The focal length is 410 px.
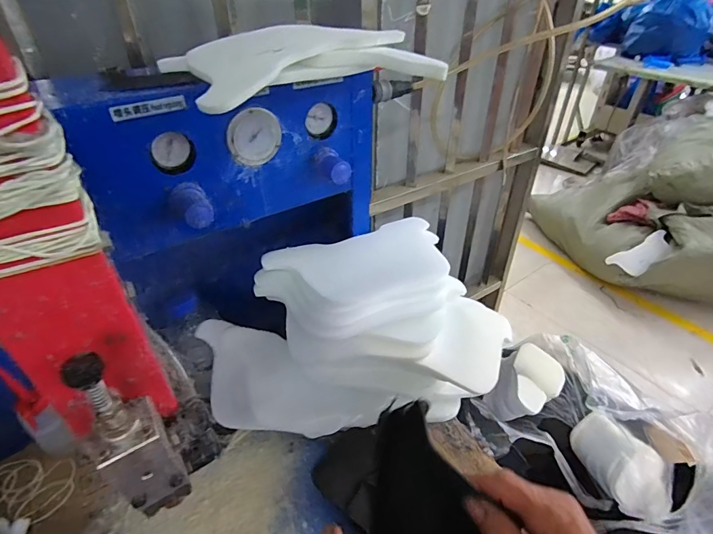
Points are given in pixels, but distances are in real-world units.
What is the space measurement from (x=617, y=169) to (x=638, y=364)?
3.843ft

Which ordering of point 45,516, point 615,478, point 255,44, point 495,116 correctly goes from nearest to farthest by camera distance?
point 255,44, point 45,516, point 615,478, point 495,116

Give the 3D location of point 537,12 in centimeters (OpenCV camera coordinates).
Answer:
(32.1, -45.2, 73.0)

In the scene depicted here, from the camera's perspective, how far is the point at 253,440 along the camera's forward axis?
1.882 ft

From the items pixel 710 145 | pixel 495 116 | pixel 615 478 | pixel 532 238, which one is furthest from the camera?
pixel 532 238

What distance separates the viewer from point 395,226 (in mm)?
632

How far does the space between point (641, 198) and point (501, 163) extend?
4.485 feet

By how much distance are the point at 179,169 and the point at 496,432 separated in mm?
658

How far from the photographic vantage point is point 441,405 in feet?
1.804

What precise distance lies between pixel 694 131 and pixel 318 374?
1.965 meters

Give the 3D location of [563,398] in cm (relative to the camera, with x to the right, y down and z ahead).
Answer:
(42.5, 27.0, 84.2)

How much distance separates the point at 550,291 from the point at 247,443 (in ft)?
5.063

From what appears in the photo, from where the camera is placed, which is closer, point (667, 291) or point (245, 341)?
point (245, 341)

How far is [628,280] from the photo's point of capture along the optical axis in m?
1.632

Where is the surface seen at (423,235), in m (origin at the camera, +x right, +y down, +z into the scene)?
(0.099, -0.047, 0.611)

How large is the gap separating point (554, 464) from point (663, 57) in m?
2.244

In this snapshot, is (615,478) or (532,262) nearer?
(615,478)

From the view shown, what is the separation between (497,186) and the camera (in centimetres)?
98.6

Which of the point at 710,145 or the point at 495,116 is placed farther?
the point at 710,145

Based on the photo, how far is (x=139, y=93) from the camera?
358 mm

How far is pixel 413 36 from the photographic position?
63.1 cm

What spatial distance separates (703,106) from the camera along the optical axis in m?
1.799

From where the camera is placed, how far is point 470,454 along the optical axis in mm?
569
